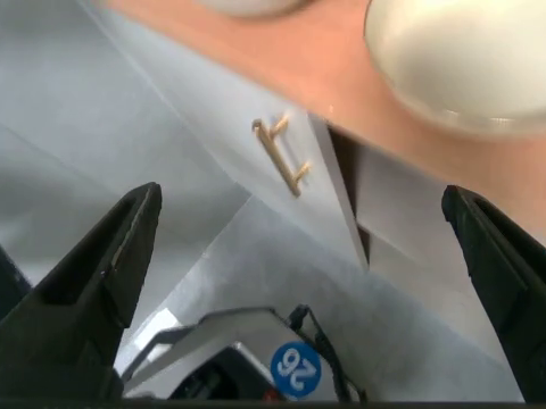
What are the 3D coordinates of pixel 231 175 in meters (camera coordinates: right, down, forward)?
(-0.107, -0.076, 0.962)

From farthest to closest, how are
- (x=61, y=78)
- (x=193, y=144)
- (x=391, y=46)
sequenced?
(x=193, y=144) > (x=61, y=78) > (x=391, y=46)

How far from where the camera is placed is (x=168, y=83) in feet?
1.74

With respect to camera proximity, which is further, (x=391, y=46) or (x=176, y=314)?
(x=176, y=314)

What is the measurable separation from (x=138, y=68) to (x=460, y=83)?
1.792 feet

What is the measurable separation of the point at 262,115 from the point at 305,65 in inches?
3.89

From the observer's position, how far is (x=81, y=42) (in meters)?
0.56

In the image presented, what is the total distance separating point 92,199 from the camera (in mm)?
726

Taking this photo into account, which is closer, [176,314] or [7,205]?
[7,205]

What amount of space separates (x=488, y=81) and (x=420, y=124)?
4.6 cm

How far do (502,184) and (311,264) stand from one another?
82.8 centimetres

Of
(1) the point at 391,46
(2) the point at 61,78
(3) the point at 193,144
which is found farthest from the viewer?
(3) the point at 193,144

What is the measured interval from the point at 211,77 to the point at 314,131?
126 millimetres

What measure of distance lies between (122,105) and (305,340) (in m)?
0.57

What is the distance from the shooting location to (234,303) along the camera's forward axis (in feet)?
3.41

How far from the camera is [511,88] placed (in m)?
0.20

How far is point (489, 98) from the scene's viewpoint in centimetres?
19.9

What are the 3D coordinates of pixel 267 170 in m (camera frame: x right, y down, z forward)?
(-0.007, -0.050, 0.544)

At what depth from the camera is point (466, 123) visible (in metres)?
0.18

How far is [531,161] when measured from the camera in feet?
0.59

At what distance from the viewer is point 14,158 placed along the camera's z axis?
0.58 metres

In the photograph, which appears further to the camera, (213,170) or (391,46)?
(213,170)

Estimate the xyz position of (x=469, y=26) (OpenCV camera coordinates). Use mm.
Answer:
(120, -109, 221)
